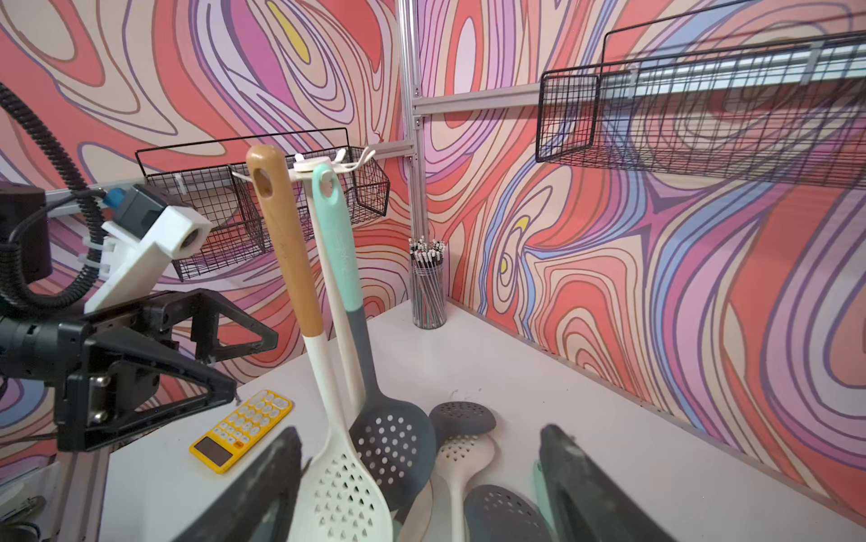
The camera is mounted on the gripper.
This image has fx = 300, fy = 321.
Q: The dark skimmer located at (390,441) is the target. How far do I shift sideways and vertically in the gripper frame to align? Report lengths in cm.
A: left: 3 and down: 21
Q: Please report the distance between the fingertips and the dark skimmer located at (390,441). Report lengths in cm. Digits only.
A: 26
